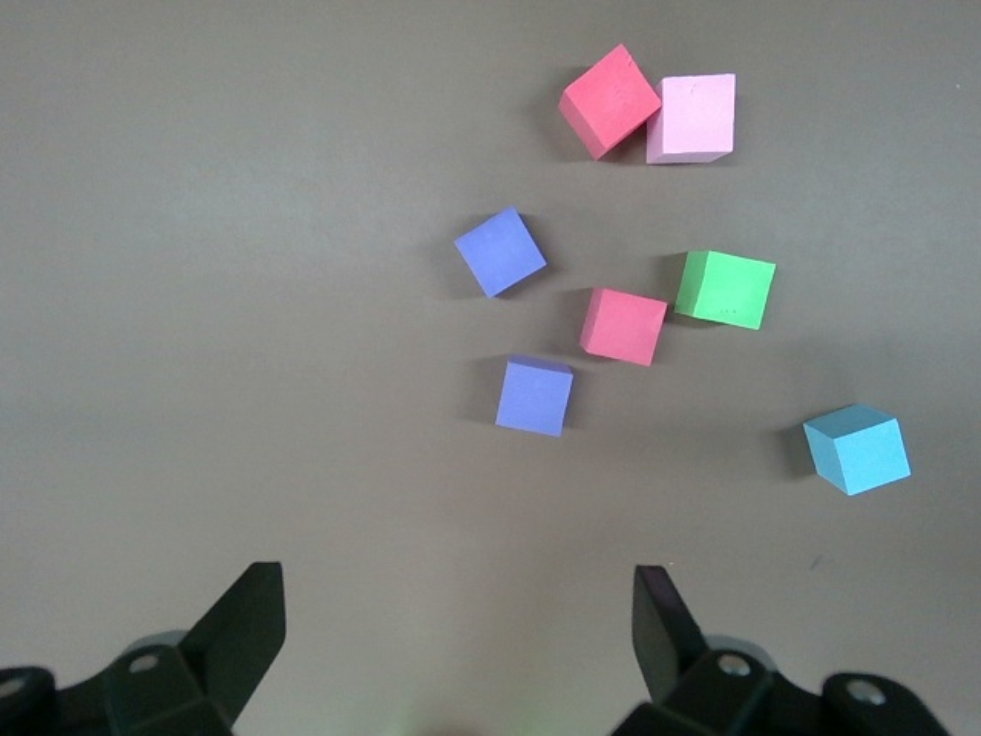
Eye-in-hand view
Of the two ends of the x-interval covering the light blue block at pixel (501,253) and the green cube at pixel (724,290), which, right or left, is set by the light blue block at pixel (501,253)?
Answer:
Left.
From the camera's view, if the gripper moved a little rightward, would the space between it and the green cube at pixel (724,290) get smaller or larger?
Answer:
Smaller.
